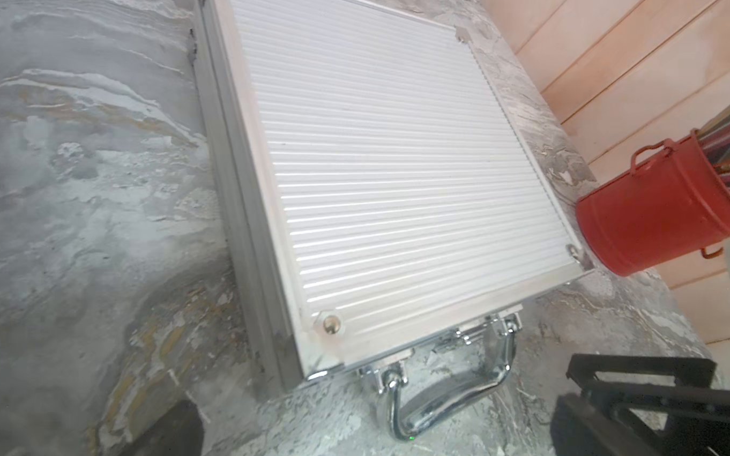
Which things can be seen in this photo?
A silver case, a red bucket-like container holding some items, and black gripper parts.
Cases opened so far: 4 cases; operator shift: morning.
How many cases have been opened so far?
4 cases.
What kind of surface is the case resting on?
A grey marble-patterned surface.
In this picture, how far from the camera is the point at <500, 51> in millimetres? No need to be exact. Answer in JSON.
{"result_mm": 460}
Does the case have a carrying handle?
Yes, it does.
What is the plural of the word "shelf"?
The plural of "shelf" is "shelves".
